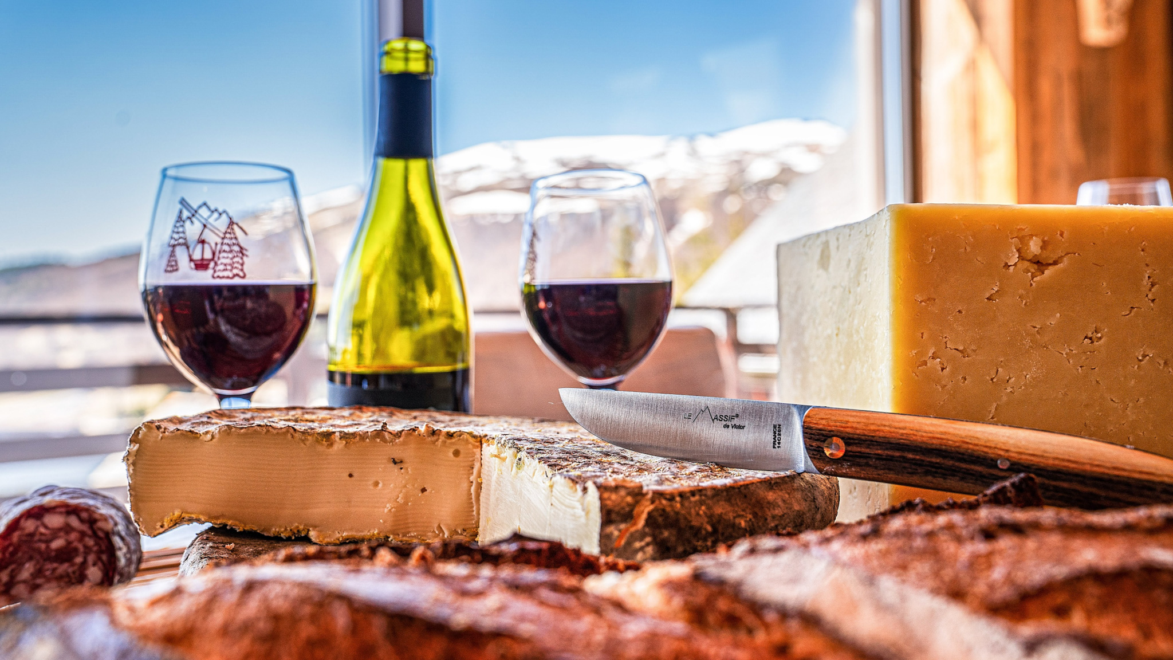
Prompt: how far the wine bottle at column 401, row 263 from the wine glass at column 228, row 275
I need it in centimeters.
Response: That's roughly 12.8 cm.

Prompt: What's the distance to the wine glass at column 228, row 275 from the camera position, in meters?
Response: Depth: 0.433 m.

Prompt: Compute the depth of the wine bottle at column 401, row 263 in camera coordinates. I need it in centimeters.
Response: 54.8 cm.

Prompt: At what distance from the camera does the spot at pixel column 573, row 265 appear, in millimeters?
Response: Approximately 467 mm.

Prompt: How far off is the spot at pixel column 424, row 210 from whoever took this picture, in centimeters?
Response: The depth is 55.3 cm.

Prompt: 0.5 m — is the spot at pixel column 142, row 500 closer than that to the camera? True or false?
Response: True

